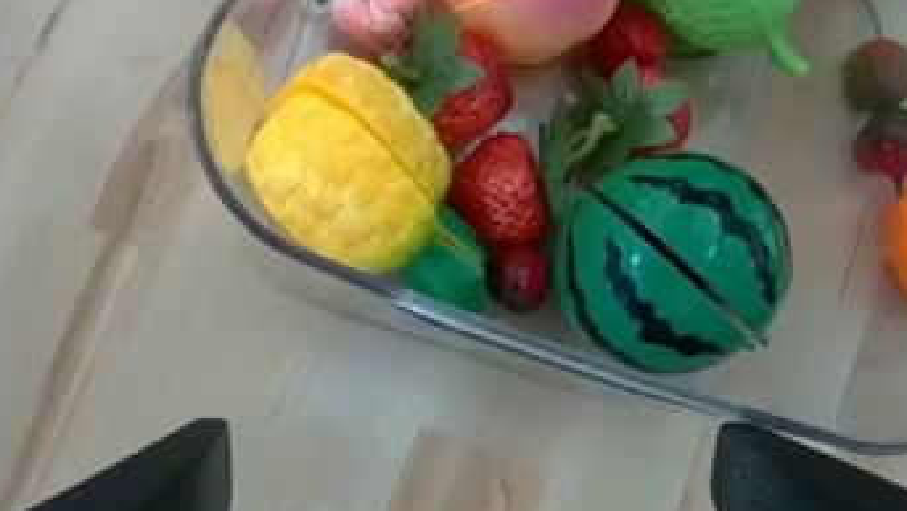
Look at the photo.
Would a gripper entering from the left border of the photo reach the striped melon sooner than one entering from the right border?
no
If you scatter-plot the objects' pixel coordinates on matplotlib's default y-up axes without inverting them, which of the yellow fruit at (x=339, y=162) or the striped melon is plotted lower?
the yellow fruit
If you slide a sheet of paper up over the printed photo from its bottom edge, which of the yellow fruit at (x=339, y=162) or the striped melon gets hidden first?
the striped melon
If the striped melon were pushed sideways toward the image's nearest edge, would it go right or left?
right
